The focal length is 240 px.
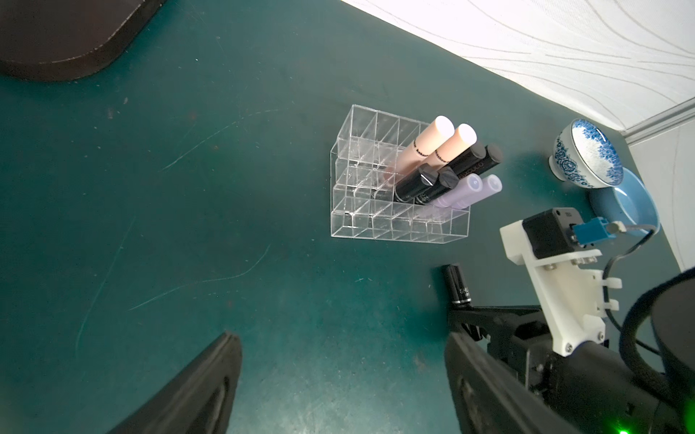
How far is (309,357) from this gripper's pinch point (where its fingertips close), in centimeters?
13.3

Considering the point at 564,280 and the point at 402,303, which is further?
the point at 402,303

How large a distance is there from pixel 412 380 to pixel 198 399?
0.708ft

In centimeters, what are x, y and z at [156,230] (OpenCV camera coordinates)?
(-15.1, 1.5, 19.6)

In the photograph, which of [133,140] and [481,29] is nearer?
[133,140]

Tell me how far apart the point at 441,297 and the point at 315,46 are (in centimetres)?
33.0

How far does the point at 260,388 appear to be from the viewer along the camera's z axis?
189mm

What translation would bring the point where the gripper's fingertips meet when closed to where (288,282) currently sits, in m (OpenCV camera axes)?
(-0.050, 0.011, 0.124)

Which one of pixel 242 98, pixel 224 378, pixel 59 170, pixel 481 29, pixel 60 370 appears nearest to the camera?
pixel 224 378

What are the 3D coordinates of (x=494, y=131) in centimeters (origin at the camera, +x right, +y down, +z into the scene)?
(25.1, -12.3, 40.4)

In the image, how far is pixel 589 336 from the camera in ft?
0.548

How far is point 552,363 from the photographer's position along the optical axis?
0.565ft

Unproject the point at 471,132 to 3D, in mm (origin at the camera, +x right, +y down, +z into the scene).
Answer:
(106, -61, 202)

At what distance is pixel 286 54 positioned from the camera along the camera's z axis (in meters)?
0.299

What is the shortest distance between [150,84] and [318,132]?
0.542ft

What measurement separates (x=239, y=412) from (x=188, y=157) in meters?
0.201

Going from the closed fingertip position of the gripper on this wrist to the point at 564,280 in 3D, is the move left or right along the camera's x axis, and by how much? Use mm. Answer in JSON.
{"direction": "right", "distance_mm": 155}

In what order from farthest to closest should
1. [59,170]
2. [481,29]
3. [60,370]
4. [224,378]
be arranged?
1. [481,29]
2. [59,170]
3. [60,370]
4. [224,378]

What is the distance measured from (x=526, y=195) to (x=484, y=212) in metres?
0.105

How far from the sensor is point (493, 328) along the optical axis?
0.661 ft

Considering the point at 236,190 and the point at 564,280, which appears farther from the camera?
the point at 236,190

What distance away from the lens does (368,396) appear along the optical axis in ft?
0.699

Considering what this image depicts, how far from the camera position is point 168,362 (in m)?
0.175

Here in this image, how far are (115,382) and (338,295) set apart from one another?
0.544 ft

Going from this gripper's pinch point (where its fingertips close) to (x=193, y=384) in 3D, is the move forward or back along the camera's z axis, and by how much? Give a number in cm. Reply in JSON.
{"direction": "back", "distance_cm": 2.7}

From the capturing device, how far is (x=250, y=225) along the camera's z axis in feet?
0.731

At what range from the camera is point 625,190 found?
44.6 cm
